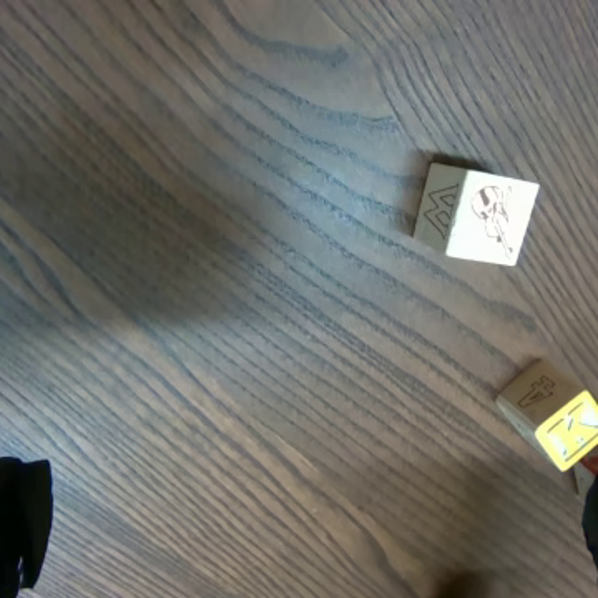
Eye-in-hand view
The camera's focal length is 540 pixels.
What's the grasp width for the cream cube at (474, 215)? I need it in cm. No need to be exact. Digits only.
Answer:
4
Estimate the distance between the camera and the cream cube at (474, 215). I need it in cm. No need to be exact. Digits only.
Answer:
19
